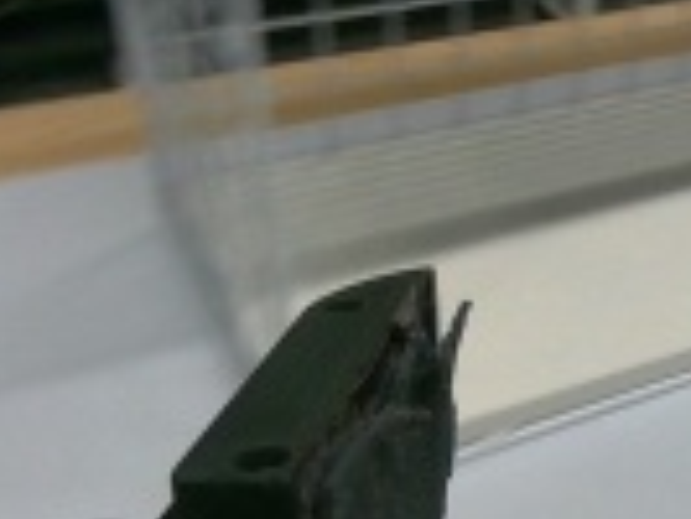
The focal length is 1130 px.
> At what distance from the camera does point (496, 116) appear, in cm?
Around 46.4 cm.
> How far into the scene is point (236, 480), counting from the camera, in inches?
Somewhere near 3.0 in.
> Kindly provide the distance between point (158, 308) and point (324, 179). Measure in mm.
roughly 82 mm
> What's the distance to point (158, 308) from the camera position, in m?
0.386 m, roughly.
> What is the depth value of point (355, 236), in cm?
Estimated at 40.0 cm.
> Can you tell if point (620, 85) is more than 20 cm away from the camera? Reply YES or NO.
YES
